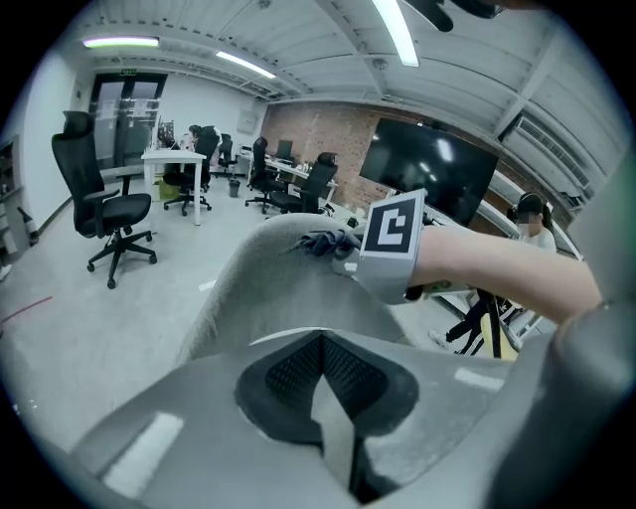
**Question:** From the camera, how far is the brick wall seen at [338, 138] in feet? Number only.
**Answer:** 8.2

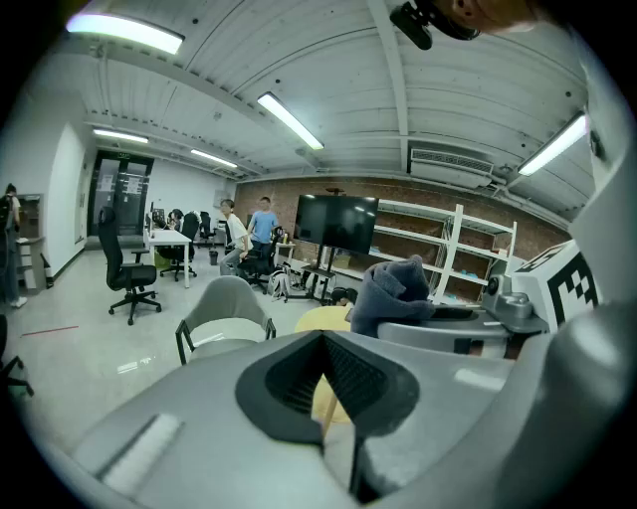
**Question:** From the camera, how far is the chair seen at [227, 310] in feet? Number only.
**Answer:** 2.6

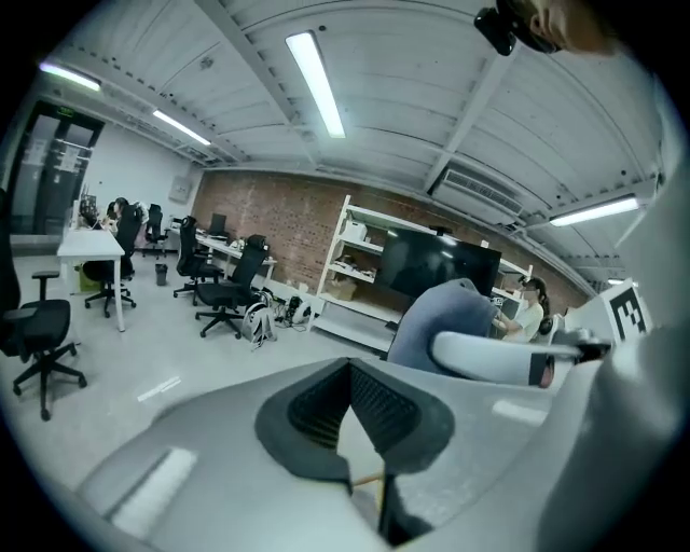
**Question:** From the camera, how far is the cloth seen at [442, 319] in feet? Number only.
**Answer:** 0.3

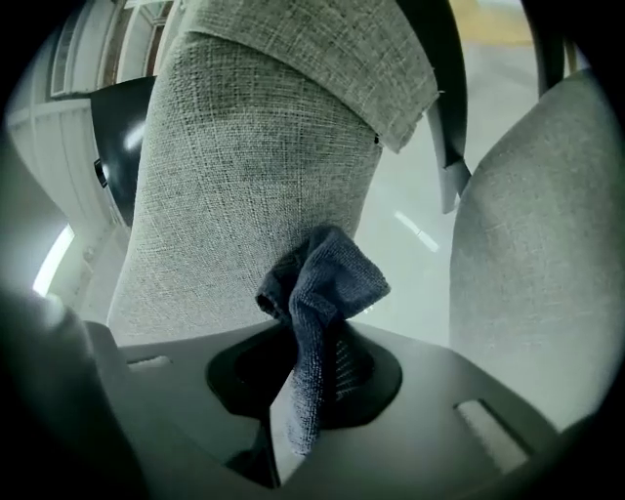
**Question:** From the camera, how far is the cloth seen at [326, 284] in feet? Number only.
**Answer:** 0.3

